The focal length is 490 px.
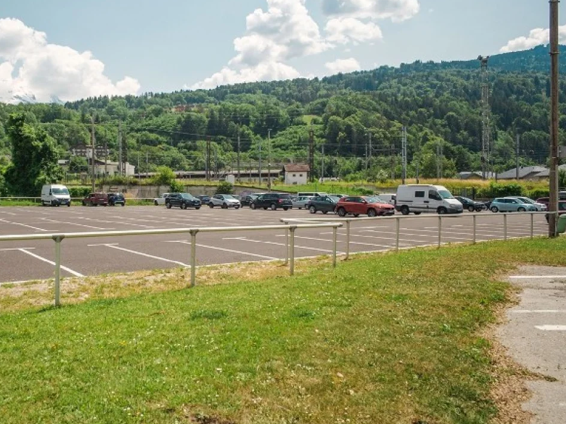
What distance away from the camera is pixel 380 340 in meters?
5.39

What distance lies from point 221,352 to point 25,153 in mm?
62832

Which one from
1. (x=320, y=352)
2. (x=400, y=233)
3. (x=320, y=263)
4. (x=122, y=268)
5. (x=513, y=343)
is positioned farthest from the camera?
(x=400, y=233)

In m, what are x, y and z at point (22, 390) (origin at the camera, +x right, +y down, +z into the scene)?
(-1.94, 1.34, 3.37)

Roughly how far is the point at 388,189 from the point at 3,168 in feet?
188

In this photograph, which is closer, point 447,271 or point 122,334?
point 122,334

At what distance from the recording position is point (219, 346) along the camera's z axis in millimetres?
4713

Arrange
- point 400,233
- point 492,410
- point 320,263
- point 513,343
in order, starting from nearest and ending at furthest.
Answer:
1. point 492,410
2. point 513,343
3. point 320,263
4. point 400,233

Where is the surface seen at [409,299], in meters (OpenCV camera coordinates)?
(1.71, 1.24, 7.55)

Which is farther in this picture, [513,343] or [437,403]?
[513,343]

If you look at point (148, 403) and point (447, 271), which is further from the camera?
point (447, 271)

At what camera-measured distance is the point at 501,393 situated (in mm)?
4443

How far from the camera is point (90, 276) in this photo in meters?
8.63

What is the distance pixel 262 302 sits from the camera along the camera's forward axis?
6727 millimetres

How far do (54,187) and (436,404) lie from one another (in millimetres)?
53692

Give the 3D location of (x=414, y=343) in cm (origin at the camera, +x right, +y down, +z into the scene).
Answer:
(127, 134, 543)

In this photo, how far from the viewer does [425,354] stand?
16.7ft

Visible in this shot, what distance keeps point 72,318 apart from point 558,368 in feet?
16.2

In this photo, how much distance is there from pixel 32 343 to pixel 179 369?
1.58 m

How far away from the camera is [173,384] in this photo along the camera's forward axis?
373 cm

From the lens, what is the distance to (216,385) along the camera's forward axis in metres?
3.83

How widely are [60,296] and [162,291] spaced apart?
156 centimetres

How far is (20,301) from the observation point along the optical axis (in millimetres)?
6464
